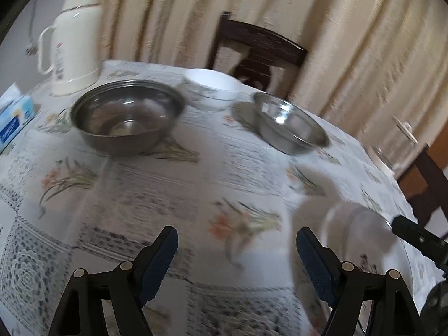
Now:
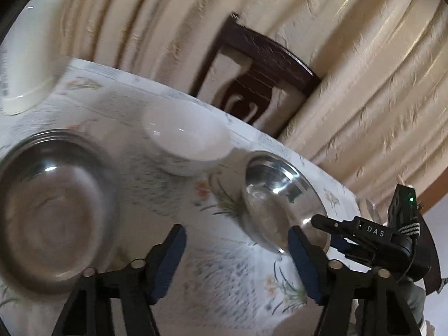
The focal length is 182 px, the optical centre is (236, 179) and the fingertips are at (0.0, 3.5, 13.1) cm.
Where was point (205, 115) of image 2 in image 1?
[223, 75]
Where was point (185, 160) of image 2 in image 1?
[216, 91]
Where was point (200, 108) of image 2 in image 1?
[218, 73]
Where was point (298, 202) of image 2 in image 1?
[300, 125]
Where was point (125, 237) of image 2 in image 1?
[180, 137]
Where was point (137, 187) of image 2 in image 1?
[184, 116]
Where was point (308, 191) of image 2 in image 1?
[306, 118]
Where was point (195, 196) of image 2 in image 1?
[223, 121]
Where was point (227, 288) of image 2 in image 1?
[255, 167]
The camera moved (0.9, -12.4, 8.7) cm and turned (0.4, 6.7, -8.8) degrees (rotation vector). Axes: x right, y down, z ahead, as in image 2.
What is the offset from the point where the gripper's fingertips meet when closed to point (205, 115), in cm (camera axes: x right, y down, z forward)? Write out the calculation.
In image 1: (223, 75)
Lens distortion: too large to triangulate
Depth ≈ 24.2 cm
Right of the camera ≈ -4.3 cm
Down from the camera ≈ -9.0 cm
From the fingertips = (right, down, depth) − fingertips = (-4.3, -9.0, 24.2) − (0.0, 3.5, 13.1) = (-4.3, -12.5, 11.1) cm
Between the fingers? no
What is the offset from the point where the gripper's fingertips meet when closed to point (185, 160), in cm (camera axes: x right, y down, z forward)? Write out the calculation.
In image 1: (216, 91)
Lens distortion: too large to triangulate
Depth ≈ 17.1 cm
Right of the camera = (x − centre x) × depth / focal length = (185 − 236) × 17.1 / 182 = -4.8 cm
Down from the camera = (y − centre y) × depth / focal length = (160 − 179) × 17.1 / 182 = -1.8 cm
From the fingertips = (right, down, depth) − fingertips = (-4.8, -1.8, 17.1) − (0.0, 3.5, 13.1) = (-4.8, -5.3, 4.0) cm
Between the fingers? no
